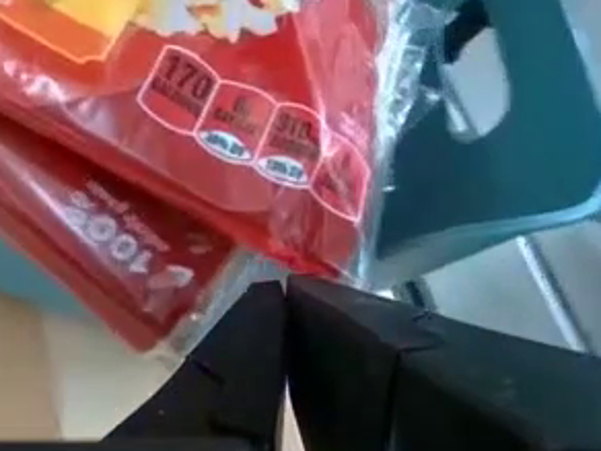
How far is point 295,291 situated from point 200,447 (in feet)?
0.202

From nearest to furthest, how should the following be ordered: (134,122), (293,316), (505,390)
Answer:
1. (505,390)
2. (293,316)
3. (134,122)

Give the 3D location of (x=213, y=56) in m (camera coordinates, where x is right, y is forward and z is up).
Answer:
(-0.018, 0.135, 0.035)

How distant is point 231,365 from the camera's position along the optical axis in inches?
2.85

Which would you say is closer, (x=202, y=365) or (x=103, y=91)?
(x=202, y=365)

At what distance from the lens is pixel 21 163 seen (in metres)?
0.120

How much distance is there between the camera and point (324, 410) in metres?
0.081

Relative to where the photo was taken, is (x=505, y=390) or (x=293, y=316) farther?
(x=293, y=316)

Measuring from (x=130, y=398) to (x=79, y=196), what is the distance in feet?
0.231

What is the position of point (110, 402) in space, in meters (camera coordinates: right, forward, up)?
(-0.049, 0.168, -0.045)

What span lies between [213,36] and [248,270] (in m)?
0.049

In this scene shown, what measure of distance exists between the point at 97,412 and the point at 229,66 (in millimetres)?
93

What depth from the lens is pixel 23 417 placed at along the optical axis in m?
0.153

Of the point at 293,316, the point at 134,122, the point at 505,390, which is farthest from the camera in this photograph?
the point at 134,122

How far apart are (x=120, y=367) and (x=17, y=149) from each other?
0.252 feet

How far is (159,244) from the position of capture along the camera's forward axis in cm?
12.9

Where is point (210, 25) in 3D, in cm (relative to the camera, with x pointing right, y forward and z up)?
(-1.9, 13.7, 4.2)

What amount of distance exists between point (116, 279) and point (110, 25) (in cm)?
5.0

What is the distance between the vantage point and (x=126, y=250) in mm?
127

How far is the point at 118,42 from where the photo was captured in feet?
0.416

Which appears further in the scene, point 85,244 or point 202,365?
point 85,244

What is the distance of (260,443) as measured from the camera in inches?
2.26

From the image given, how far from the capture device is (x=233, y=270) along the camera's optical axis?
13.3 centimetres
